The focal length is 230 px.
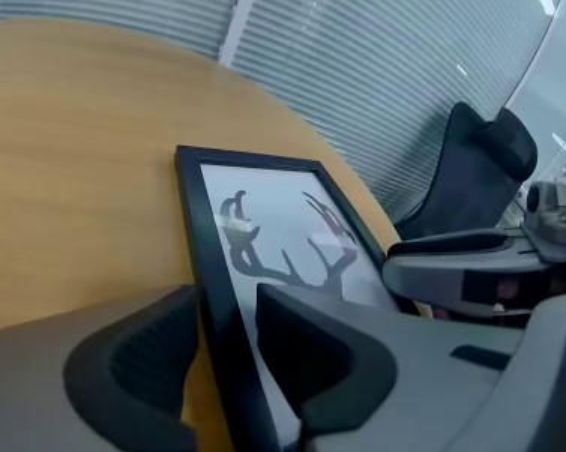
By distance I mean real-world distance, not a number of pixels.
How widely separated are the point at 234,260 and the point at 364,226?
107mm

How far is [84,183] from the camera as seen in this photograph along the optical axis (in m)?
0.10

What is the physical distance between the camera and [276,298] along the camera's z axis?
9.5 centimetres

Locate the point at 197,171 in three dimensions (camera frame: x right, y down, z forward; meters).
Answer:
(-0.054, -0.034, 0.133)

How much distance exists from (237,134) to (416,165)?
0.97m

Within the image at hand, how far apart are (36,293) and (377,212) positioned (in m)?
0.29

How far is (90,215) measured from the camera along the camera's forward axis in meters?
0.10

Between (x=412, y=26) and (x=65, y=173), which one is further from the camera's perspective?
(x=412, y=26)

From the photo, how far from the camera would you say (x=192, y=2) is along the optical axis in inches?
13.62

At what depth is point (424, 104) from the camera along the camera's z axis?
2.293 ft

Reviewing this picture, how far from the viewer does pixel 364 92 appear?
0.64 meters

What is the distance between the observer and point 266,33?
0.45 metres

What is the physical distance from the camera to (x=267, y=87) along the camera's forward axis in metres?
0.58

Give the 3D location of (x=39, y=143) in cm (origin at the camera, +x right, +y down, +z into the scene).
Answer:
(-17.0, -5.1, 9.5)

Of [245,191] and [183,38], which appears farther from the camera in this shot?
[183,38]

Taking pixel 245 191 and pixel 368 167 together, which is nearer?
pixel 245 191

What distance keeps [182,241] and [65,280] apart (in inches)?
2.58

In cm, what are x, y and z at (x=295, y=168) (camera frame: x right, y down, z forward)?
(1.1, -4.7, 18.5)

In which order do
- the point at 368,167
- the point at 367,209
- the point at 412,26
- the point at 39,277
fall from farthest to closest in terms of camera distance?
the point at 368,167 → the point at 412,26 → the point at 367,209 → the point at 39,277

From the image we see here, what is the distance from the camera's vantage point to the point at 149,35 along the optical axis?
1.239 ft

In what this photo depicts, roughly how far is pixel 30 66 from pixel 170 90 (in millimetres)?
190

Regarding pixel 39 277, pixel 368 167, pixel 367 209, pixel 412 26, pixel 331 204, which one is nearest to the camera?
pixel 39 277

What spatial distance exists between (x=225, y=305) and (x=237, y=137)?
0.17 metres
